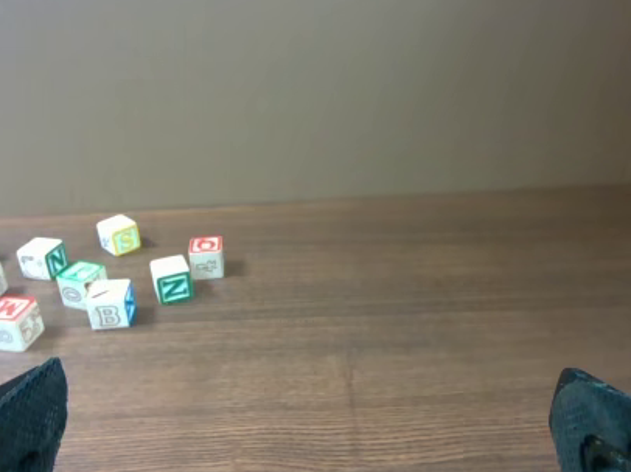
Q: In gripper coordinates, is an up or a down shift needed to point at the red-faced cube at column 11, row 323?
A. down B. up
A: A
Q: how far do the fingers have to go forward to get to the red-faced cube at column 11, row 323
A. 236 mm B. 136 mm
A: A
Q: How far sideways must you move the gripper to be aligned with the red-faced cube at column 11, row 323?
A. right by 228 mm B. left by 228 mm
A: B
